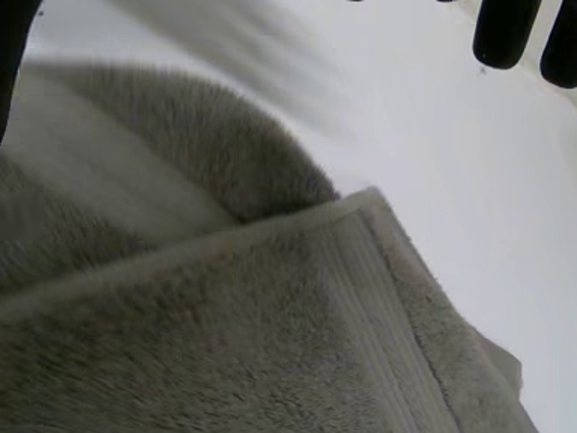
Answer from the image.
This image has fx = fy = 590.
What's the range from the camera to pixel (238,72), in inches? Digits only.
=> 12.5
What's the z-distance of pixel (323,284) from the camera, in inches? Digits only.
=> 10.5
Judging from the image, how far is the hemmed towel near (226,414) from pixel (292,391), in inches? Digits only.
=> 1.2
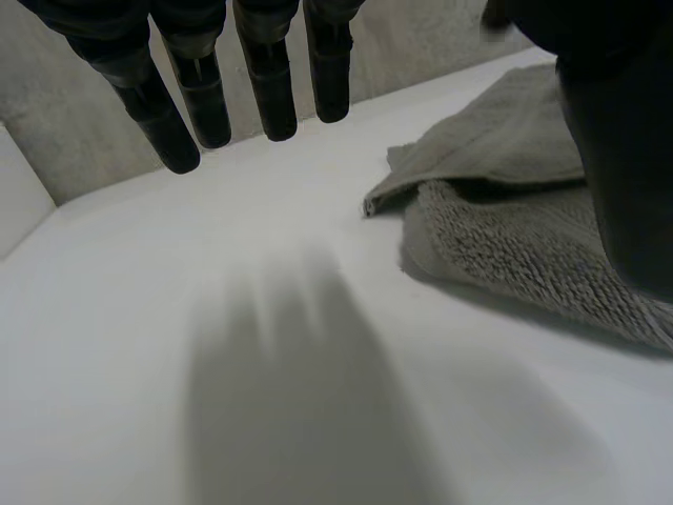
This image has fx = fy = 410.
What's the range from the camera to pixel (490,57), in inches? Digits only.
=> 29.7
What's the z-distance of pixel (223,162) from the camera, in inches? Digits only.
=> 23.7
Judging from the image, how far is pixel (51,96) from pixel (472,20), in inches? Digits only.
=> 27.4
